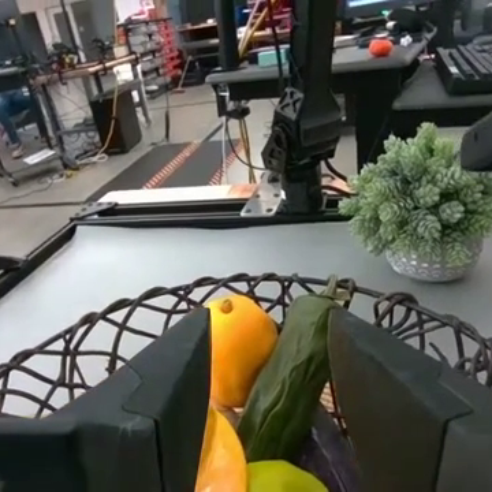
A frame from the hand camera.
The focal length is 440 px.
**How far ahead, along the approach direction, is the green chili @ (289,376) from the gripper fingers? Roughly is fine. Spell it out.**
Eleven centimetres.

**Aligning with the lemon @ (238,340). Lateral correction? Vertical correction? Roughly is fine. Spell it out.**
Left: one centimetre and down: eight centimetres.

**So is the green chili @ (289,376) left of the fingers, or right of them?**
Right.

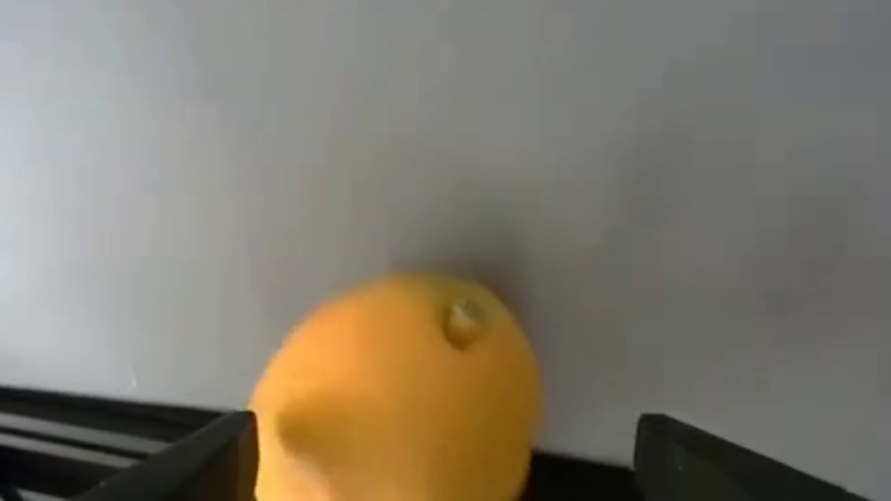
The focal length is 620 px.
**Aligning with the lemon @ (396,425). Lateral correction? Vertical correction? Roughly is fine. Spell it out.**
Left: one centimetre and up: zero centimetres.

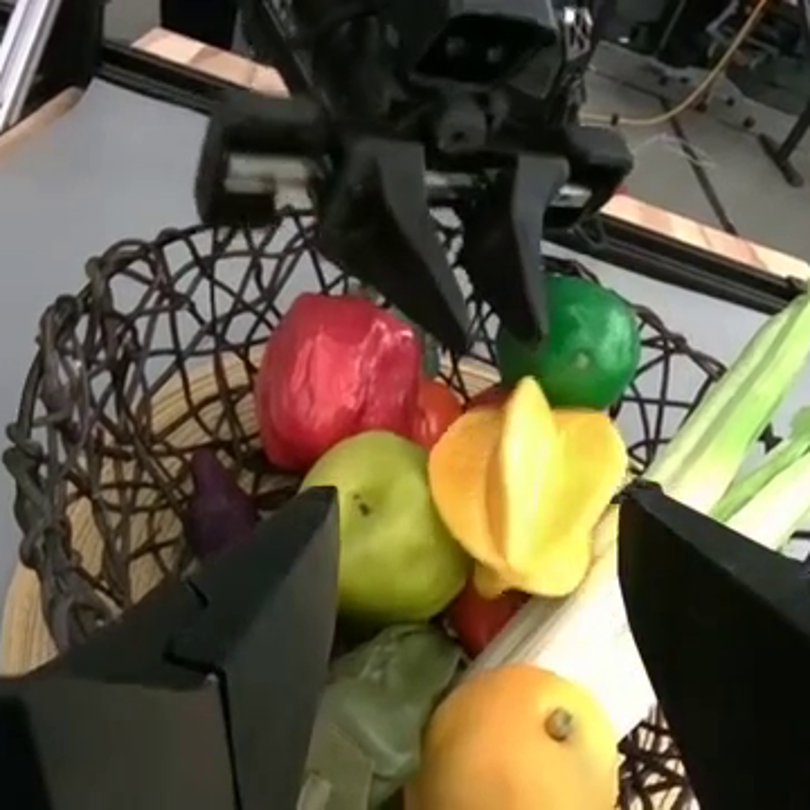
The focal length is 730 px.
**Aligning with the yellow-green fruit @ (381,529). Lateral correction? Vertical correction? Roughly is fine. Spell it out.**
Left: three centimetres and down: eight centimetres.

